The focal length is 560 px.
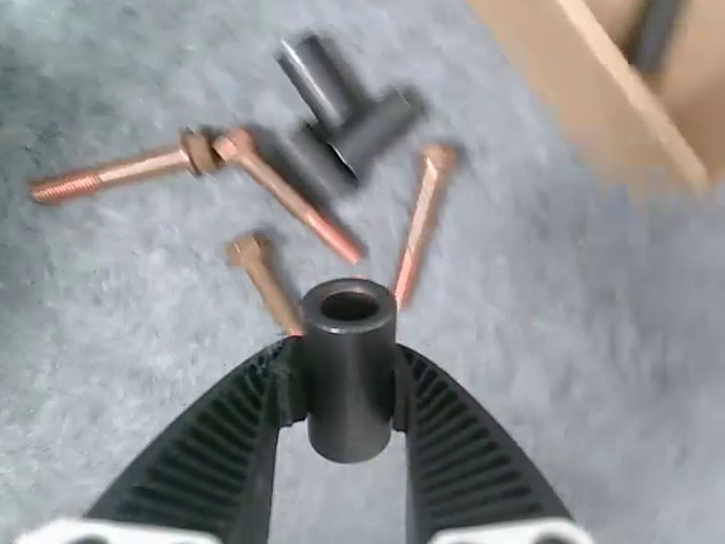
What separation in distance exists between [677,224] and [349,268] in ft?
0.495

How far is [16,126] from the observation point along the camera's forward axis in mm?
229

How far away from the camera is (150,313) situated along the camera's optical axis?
25.0cm

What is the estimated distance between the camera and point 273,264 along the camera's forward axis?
0.248 meters

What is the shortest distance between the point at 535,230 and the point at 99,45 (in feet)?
0.640

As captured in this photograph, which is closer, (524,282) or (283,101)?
(283,101)

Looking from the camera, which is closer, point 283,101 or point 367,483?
point 283,101

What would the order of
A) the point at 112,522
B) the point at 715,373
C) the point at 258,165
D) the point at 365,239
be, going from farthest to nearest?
the point at 715,373, the point at 365,239, the point at 258,165, the point at 112,522

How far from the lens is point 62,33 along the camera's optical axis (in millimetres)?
222

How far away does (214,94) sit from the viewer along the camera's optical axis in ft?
0.756

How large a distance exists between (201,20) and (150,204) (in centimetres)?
7.6

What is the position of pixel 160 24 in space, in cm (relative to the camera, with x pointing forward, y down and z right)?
(22.3, -9.7, -7.9)

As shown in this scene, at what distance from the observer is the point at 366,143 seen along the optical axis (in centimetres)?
22.3

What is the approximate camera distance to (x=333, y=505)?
27.6 centimetres

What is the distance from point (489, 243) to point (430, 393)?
0.153 meters

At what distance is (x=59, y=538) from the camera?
0.072 meters

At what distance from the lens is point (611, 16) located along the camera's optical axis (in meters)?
0.232

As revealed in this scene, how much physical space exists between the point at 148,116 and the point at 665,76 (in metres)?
0.216

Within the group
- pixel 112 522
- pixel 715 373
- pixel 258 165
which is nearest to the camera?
pixel 112 522

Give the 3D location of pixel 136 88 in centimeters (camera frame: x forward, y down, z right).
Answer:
(22.8, -7.3, -9.0)

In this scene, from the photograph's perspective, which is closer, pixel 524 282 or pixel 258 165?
pixel 258 165

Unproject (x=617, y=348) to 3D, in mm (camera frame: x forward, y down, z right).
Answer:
(267, 36, 121)

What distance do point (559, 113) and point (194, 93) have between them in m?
0.149
